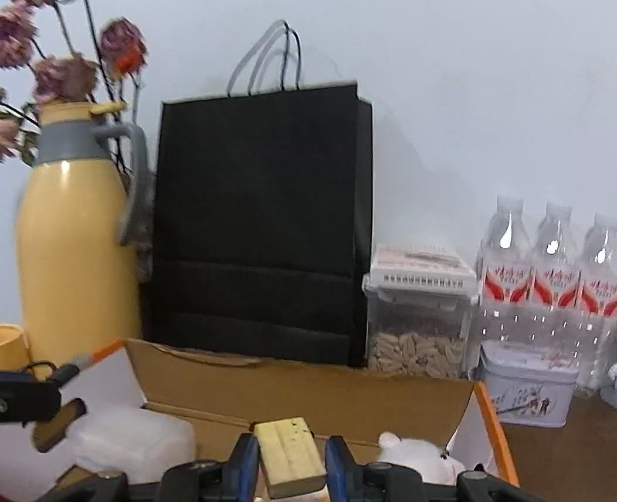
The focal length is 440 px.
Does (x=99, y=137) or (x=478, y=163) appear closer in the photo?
(x=99, y=137)

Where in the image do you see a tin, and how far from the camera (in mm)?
(529, 391), 375 mm

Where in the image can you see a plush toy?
(414, 458)

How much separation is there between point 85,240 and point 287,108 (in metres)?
0.246

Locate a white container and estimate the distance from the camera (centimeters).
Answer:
[132,437], 26.7 centimeters

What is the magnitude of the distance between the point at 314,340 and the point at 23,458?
311 mm

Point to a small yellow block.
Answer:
(291,456)

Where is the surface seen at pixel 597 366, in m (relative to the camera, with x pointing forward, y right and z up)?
(0.440, 0.360, -0.122)

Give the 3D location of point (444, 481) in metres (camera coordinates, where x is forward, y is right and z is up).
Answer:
(0.227, 0.084, -0.135)

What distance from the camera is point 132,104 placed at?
0.627 meters

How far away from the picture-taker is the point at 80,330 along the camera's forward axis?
39.2 centimetres

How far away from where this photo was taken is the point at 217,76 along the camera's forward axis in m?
0.582

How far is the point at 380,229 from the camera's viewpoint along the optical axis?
545 mm

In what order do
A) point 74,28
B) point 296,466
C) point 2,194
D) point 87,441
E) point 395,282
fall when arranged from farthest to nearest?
1. point 2,194
2. point 74,28
3. point 395,282
4. point 87,441
5. point 296,466

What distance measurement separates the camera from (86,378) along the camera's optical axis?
32.1cm

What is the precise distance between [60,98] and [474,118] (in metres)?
0.486

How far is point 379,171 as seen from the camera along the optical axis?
0.538 meters

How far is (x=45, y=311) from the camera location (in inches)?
15.08

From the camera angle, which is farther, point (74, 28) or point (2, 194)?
point (2, 194)

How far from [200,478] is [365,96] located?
52.1 cm

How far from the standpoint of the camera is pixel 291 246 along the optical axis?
1.514ft
